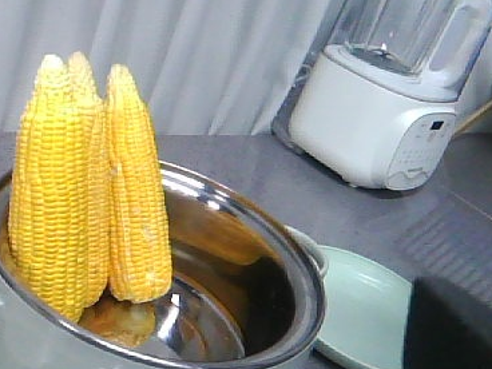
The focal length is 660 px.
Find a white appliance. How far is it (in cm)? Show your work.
Pixel: (373, 114)
Edge pixels: (334, 31), (461, 91)
Size in the image = √((461 - 334)² + (91 - 31)²) = 140 px
True size ≈ 21.5 cm
Depth = focal length × true size / size in the image = 660 × 21.5 / 140 = 101.4 cm
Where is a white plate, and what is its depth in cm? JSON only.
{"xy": [361, 334], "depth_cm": 67.0}
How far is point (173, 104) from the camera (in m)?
0.97
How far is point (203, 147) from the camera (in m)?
0.99
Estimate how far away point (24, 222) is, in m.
0.41
